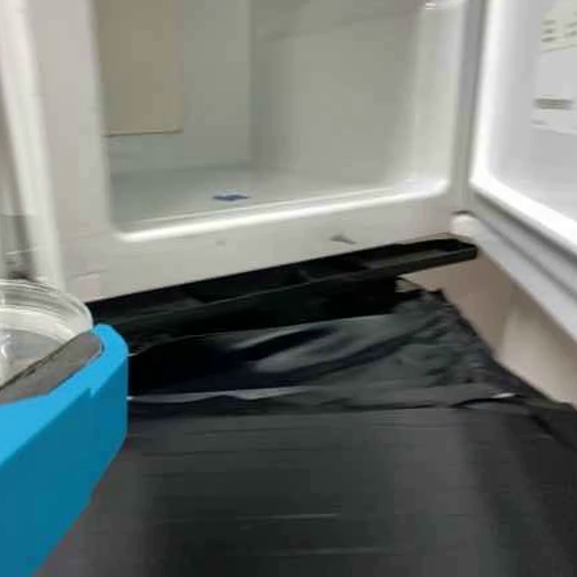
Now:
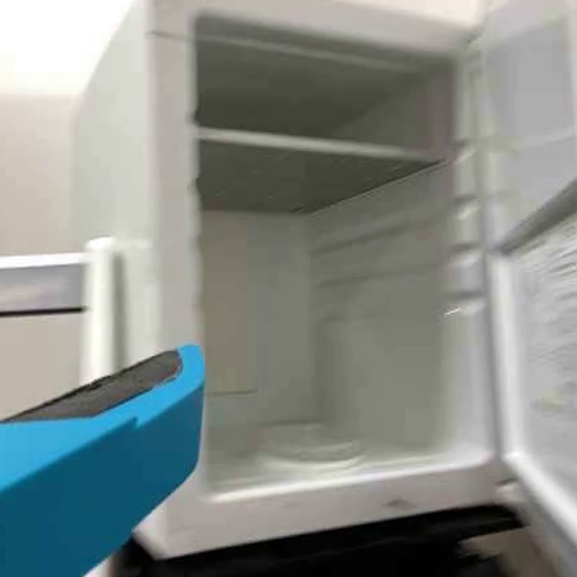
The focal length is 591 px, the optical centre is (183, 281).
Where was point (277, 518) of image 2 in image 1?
[201, 258]
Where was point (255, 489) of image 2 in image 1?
[175, 226]
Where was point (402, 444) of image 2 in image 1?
[347, 180]
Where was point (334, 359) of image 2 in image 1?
[276, 87]
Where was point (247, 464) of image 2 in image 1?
[169, 203]
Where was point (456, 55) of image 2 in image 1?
out of view
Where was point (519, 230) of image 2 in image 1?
out of view
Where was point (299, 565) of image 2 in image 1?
[224, 308]
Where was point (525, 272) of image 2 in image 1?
out of view
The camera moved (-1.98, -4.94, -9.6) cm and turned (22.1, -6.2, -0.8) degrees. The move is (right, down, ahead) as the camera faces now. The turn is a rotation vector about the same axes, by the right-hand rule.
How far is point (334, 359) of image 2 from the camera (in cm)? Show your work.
Match in image 1: (276, 87)
Lens distortion: small
With the camera's turn undone = (276, 87) rotated by (-22.1, 6.2, 0.8) degrees = (339, 322)
Shift in y = 322 − 359 = -37 px
Pixels from centre = 322 − 281 = 41 px
Depth = (focal length × move down − pixels from centre × move ahead) ÷ shift = (591 × (-4.94) − 41 × (-9.6)) ÷ (-37) = (-2919.54 − (-393.6)) ÷ (-37) = -2525.94 ÷ (-37) = 68.3 cm
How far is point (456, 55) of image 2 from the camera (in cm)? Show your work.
Match in image 1: out of view, so can't triangulate
Estimated depth ≈ 51.5 cm
